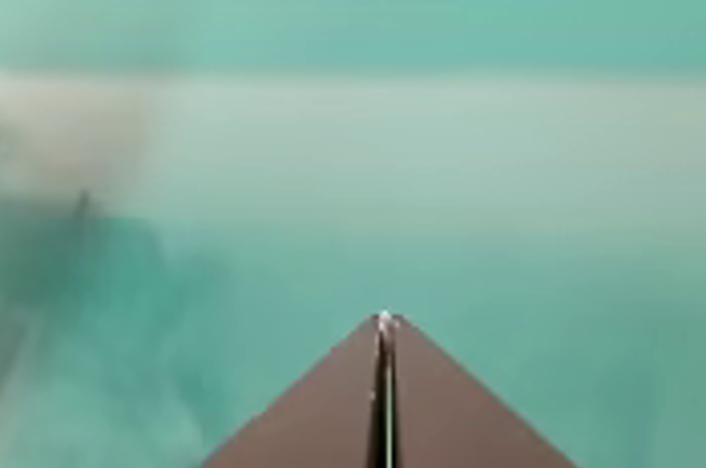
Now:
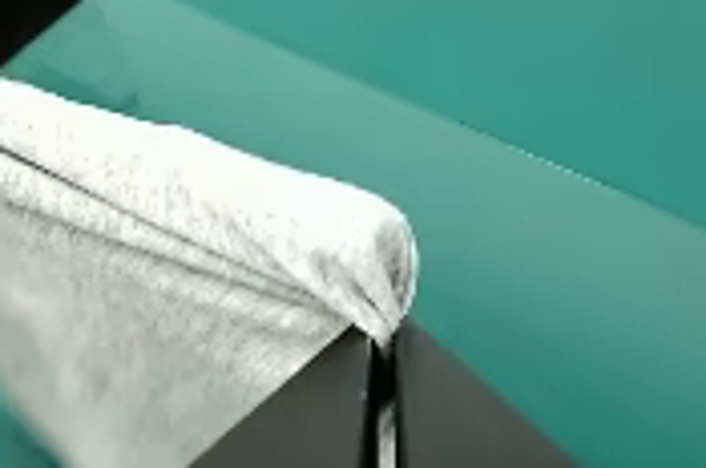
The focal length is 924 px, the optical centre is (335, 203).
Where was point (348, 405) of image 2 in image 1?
on the gripper
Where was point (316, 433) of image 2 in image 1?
on the gripper
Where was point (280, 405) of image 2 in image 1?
on the gripper
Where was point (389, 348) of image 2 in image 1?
on the gripper
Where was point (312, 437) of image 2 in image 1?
on the gripper
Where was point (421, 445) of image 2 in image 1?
on the gripper
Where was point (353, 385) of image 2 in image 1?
on the gripper
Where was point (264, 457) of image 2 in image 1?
on the gripper
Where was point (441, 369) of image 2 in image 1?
on the gripper
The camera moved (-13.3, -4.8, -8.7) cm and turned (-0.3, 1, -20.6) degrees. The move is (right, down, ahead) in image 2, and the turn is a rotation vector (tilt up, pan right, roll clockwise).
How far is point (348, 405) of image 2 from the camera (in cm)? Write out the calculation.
Match in image 1: it moves with the camera, so can't triangulate
Estimated depth: about 12.7 cm
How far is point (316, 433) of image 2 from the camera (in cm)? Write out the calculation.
Match in image 1: it moves with the camera, so can't triangulate
Estimated depth: about 11.7 cm
